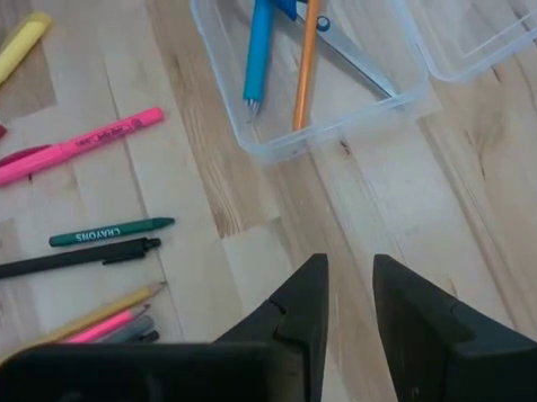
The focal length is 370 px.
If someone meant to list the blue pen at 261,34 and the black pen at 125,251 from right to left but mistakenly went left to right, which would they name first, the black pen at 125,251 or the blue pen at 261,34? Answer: the black pen
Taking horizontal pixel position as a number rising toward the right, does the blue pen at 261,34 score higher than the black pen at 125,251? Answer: yes
